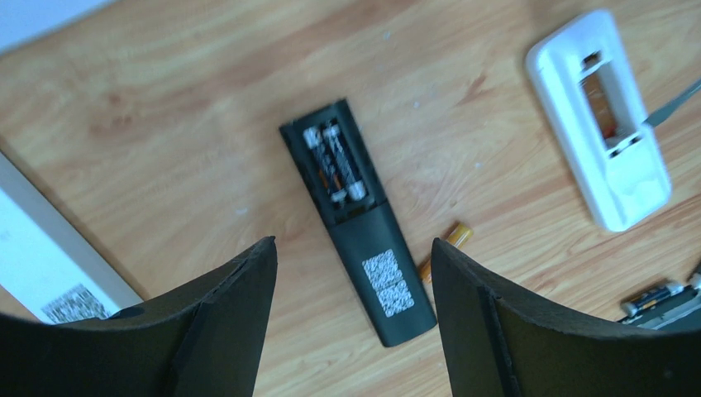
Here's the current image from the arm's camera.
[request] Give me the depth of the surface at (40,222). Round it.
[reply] 0.18 m
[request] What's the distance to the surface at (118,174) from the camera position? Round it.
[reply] 0.19 m
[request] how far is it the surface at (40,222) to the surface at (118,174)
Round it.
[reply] 0.04 m
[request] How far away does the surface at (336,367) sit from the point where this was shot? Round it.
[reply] 0.24 m
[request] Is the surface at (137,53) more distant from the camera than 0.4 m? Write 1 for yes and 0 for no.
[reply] 0
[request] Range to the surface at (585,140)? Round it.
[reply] 0.21 m
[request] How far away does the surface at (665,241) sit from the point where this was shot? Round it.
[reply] 0.25 m
